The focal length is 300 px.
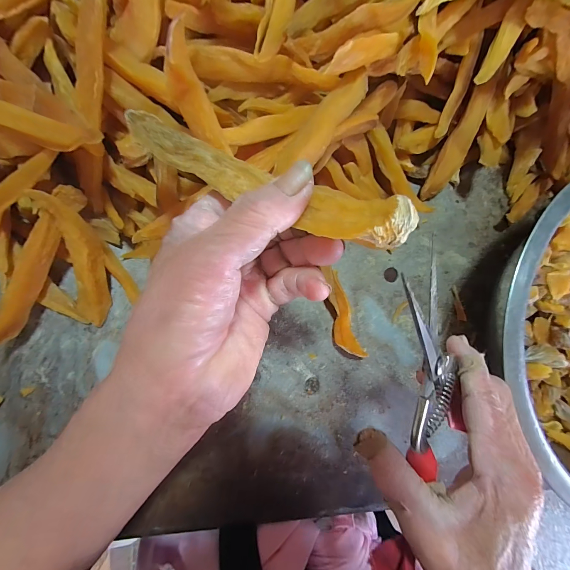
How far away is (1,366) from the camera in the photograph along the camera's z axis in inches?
9.08

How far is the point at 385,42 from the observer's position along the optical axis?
20.0 cm

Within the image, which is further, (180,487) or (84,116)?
(180,487)

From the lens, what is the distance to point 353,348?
26.3 cm

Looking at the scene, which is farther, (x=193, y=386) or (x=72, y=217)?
(x=72, y=217)

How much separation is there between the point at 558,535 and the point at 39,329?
1.850m

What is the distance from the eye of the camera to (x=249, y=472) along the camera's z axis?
0.829ft

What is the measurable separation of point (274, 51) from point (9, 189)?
20.1cm

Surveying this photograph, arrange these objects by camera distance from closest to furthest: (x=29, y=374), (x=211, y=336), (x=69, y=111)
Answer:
(x=211, y=336) < (x=69, y=111) < (x=29, y=374)

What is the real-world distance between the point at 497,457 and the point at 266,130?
239 mm

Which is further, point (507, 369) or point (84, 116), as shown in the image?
point (507, 369)

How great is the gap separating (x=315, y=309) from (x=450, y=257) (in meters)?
0.152

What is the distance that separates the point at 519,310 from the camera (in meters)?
0.207

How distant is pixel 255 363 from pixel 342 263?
0.559 feet

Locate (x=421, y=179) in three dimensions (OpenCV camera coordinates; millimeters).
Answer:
(135, -104, 293)

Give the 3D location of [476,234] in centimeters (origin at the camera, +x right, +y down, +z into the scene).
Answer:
(19.7, -5.2, 30.4)

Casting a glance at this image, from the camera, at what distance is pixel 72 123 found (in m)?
0.181

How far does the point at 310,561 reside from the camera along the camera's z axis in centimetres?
25.0

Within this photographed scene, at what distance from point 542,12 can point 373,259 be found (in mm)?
206

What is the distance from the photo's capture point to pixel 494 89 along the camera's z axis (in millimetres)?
263

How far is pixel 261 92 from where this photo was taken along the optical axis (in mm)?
228

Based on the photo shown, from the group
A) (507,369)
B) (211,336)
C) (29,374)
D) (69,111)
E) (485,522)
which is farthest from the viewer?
(29,374)

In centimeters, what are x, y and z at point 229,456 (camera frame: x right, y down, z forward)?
(-4.7, 14.5, 25.1)
